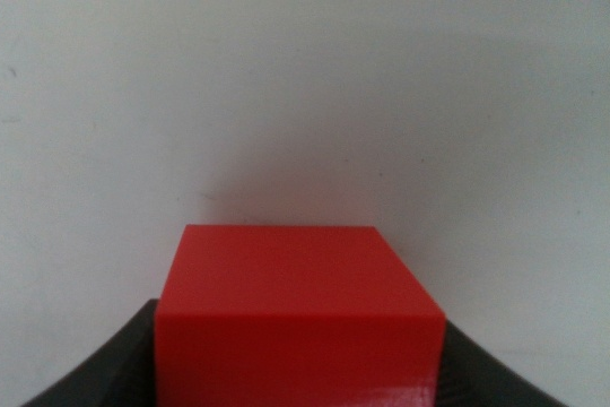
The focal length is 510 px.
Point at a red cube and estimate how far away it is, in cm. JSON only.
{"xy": [301, 321], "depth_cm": 8.9}
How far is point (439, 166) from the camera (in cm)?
12.5
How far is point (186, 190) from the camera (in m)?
0.134
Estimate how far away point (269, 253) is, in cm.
11.6
